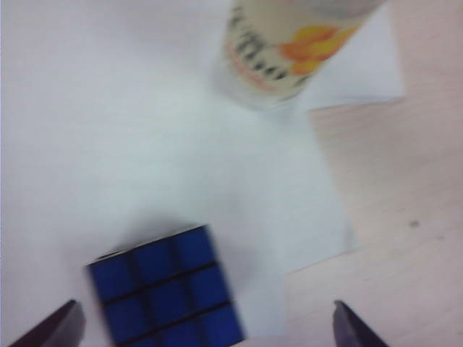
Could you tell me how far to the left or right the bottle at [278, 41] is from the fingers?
Roughly 2.7 centimeters to the right for the bottle at [278, 41].
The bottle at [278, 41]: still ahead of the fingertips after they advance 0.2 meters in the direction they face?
nope
